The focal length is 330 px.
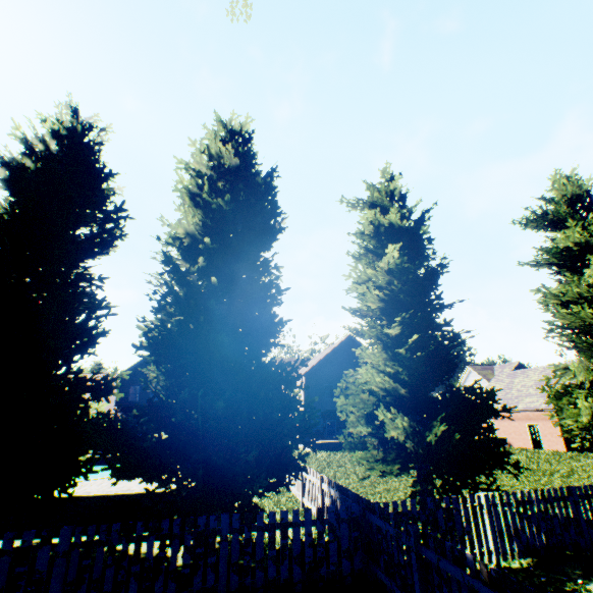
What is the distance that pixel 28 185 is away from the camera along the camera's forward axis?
341 inches

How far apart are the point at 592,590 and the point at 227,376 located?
7861mm

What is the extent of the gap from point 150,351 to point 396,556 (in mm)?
6321

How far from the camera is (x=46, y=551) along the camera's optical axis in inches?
194

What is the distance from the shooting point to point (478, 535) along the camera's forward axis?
683 centimetres

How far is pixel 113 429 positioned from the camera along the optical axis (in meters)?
7.05

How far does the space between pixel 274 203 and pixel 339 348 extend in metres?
28.0

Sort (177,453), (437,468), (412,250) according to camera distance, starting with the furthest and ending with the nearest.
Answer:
(412,250) > (437,468) > (177,453)

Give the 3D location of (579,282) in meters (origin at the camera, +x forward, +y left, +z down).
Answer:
(13.79, -11.70, -0.57)

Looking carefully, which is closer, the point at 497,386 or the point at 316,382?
the point at 316,382

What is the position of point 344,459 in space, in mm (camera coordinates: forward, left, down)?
(23362, -3431, 11621)

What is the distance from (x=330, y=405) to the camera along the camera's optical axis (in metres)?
33.1

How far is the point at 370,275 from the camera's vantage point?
11.4m

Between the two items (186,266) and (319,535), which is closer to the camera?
(319,535)

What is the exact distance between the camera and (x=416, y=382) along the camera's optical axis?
32.8 ft

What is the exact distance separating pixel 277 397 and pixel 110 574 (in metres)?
4.62

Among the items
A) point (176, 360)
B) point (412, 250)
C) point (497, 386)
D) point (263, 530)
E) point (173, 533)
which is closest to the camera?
point (173, 533)

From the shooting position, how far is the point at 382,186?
13096mm

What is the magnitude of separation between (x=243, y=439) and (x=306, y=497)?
19.0 ft

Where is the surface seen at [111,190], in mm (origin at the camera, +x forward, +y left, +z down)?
(10661, 6131, -3523)

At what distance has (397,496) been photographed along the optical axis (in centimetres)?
1224

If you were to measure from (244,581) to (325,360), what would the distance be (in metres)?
29.5

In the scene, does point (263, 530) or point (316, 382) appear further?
point (316, 382)
